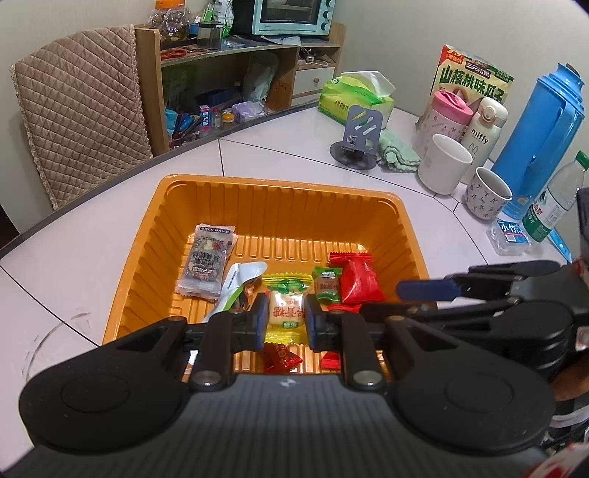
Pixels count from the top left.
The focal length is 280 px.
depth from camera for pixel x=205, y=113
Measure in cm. It's about 96.2 cm away.
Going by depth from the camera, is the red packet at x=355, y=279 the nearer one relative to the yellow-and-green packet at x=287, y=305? no
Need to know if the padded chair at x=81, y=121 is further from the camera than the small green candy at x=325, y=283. yes
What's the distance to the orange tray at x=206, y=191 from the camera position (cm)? Somewhere near 28.4 cm.
